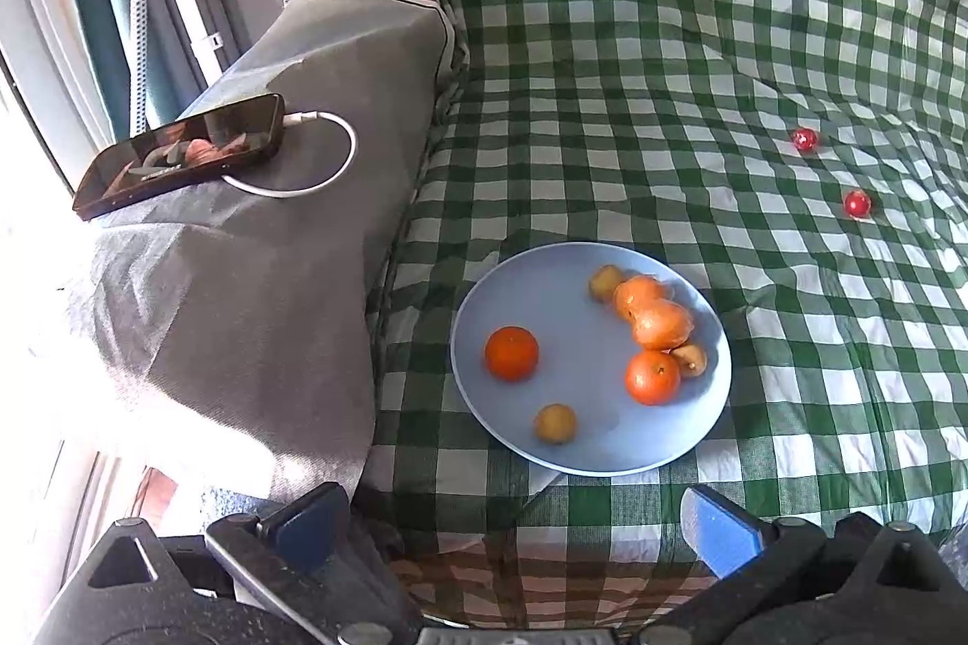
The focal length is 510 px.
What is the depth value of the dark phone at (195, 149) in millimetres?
261 mm
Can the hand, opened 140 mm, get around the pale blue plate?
no
